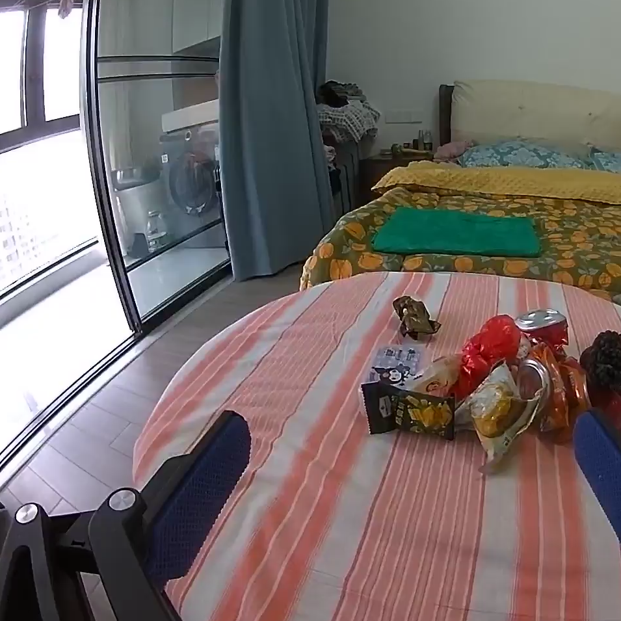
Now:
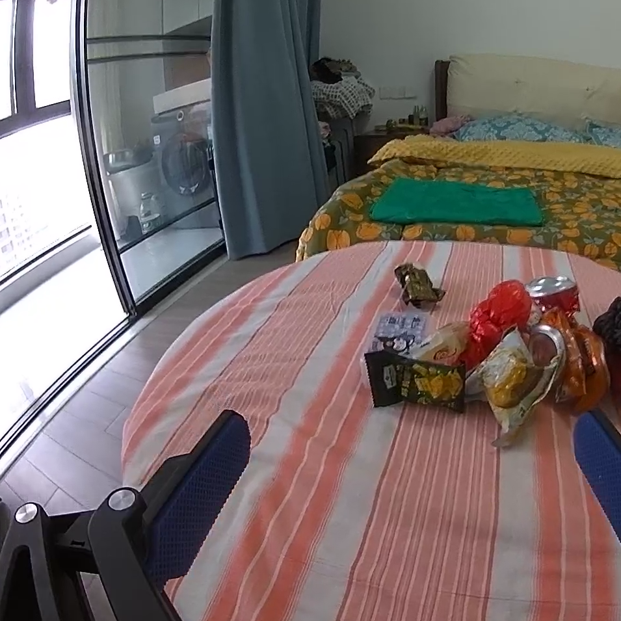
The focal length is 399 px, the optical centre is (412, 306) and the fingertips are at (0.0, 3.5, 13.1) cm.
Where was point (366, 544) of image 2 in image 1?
[359, 559]
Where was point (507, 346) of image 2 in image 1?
[494, 379]
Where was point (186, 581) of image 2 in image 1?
[191, 588]
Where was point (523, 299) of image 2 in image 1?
[512, 334]
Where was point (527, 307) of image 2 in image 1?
[516, 341]
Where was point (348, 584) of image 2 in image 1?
[342, 593]
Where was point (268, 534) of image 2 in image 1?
[270, 548]
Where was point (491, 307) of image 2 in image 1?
[482, 342]
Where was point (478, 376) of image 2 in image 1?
[467, 407]
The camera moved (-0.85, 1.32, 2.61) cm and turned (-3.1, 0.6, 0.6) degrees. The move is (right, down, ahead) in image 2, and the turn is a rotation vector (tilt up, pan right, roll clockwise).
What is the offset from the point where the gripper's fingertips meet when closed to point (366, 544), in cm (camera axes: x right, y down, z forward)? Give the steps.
Same point in image 1: (359, 559)
Lens distortion: too large to triangulate
Depth ≈ 22.3 cm
Right of the camera ≈ -2.9 cm
Down from the camera ≈ 15.4 cm
Offset = (right, down, depth) - fingertips = (-2.9, 15.4, 22.3) - (0.0, 3.5, 13.1) = (-2.9, 11.9, 9.2) cm
Is that point where the fingertips would close? no
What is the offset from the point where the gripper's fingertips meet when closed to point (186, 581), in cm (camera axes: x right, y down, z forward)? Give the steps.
Same point in image 1: (191, 588)
Lens distortion: too large to triangulate
Depth ≈ 18.2 cm
Right of the camera ≈ -14.7 cm
Down from the camera ≈ 18.0 cm
Offset = (right, down, depth) - fingertips = (-14.7, 18.0, 18.2) - (0.0, 3.5, 13.1) = (-14.7, 14.5, 5.1) cm
Is that point where the fingertips would close? no
